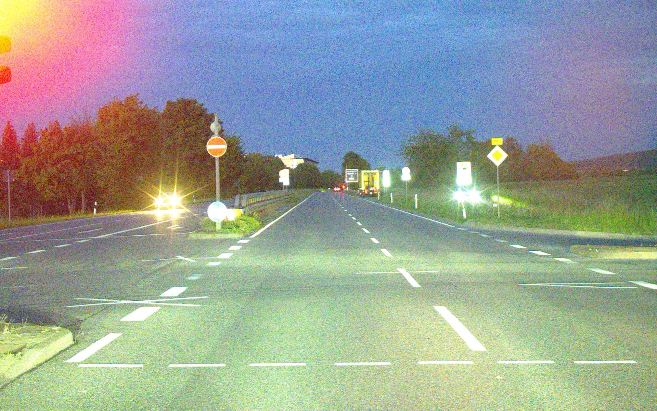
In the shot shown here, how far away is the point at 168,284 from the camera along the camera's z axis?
18.3 m

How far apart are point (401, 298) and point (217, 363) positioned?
619 centimetres

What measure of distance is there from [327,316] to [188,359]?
367 cm

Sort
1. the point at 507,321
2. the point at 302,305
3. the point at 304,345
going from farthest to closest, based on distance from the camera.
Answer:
1. the point at 302,305
2. the point at 507,321
3. the point at 304,345

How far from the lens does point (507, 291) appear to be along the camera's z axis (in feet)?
56.4

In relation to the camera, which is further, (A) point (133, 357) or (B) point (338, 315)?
(B) point (338, 315)

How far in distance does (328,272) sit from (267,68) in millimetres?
15324

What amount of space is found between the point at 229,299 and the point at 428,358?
6089 mm

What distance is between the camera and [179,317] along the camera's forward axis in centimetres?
1371

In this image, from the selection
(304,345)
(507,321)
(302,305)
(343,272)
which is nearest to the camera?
(304,345)

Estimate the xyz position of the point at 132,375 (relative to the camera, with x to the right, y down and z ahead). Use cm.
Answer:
(-155, 139, 940)

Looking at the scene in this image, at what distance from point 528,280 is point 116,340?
9251 mm

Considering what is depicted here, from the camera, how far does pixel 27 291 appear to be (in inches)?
698

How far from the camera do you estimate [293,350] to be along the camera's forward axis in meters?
11.0

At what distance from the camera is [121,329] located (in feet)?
41.2

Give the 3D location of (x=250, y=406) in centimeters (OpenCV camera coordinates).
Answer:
(-52, 141, 812)

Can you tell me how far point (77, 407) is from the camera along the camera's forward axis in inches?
320

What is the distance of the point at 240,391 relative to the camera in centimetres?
875

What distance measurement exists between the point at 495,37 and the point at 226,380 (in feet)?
123

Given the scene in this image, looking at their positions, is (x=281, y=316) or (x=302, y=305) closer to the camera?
(x=281, y=316)

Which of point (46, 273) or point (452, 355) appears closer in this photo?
point (452, 355)

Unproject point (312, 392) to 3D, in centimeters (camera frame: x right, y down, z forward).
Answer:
(-10, 141, 871)

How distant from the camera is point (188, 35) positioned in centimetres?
3473
